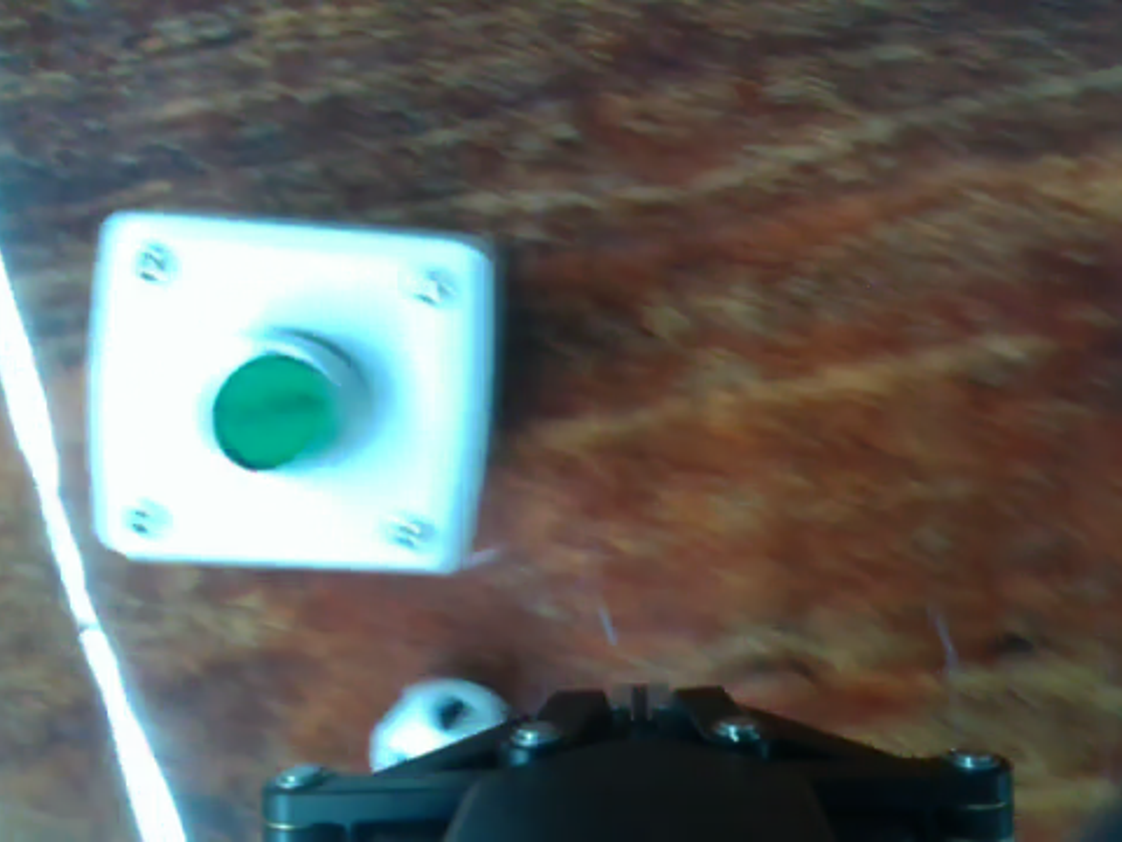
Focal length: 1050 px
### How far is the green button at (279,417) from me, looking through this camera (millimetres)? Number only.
201

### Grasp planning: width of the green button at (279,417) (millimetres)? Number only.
24

